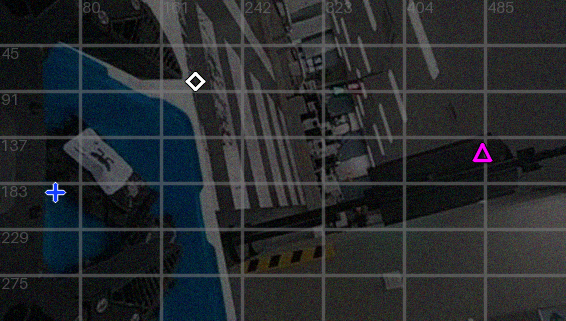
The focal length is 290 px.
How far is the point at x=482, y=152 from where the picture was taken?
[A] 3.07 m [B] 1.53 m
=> [B]
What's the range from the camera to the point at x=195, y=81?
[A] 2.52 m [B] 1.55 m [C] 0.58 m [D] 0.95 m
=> [A]
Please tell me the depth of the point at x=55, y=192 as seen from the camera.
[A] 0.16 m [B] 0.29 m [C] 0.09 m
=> [B]
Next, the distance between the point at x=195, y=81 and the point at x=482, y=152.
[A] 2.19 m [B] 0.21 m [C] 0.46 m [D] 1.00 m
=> [A]
